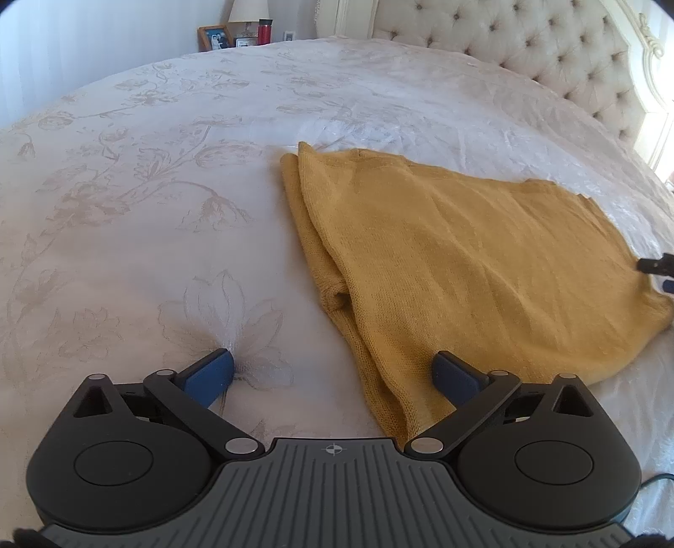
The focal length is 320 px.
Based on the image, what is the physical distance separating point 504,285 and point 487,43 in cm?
128.6

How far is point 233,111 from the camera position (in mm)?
315

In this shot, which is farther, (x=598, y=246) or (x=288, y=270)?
(x=598, y=246)

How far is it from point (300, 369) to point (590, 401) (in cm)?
10.8

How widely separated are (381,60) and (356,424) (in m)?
0.968

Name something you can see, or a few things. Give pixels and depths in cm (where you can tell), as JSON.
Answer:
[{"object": "wide bed", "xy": [147, 177], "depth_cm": 20.9}, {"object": "mustard knit garment", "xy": [455, 261], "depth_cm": 18.3}, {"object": "lamp", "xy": [249, 10]}, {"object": "tufted headboard", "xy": [526, 46], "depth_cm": 79.6}]

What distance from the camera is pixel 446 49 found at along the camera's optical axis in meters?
0.955

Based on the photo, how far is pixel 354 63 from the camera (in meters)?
0.705

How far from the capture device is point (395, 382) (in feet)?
0.400

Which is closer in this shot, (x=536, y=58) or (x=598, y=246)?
(x=598, y=246)

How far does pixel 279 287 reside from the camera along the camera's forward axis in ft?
0.509

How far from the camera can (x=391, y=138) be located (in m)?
0.316

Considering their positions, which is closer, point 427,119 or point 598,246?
point 598,246

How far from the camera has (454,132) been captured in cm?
38.6

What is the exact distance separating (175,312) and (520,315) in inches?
7.30

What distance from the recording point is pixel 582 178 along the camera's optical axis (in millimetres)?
437

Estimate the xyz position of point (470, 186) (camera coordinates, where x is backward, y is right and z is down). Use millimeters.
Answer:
(-274, 133, -93)

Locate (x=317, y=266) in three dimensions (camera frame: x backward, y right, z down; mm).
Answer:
(-162, -8, -8)
